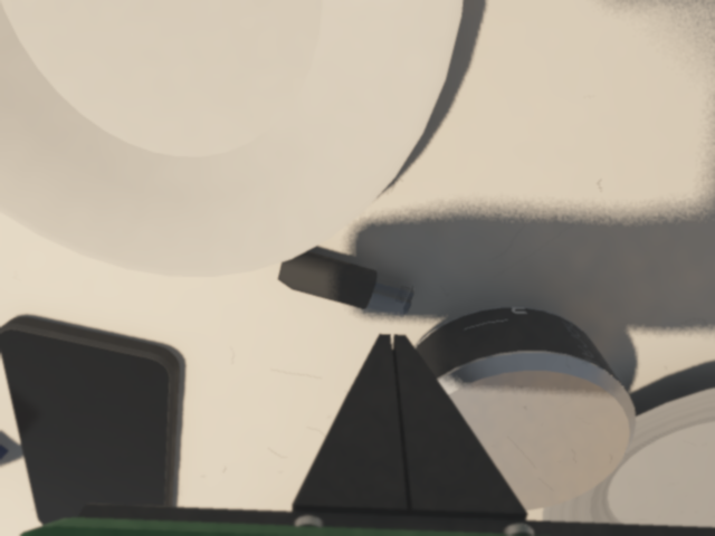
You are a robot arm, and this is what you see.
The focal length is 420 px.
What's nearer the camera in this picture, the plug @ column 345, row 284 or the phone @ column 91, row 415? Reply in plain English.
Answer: Between the plug @ column 345, row 284 and the phone @ column 91, row 415, the one that comes first in depth is the plug.
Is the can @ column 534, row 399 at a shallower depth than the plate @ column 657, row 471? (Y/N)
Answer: Y
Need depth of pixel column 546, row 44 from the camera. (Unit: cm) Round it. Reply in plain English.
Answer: The distance between the lens and pixel column 546, row 44 is 12 cm.
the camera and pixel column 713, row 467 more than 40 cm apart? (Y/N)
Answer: N
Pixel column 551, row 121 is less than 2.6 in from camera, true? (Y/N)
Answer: N
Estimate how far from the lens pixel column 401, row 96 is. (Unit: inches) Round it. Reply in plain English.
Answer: The camera is separated from pixel column 401, row 96 by 4 in.
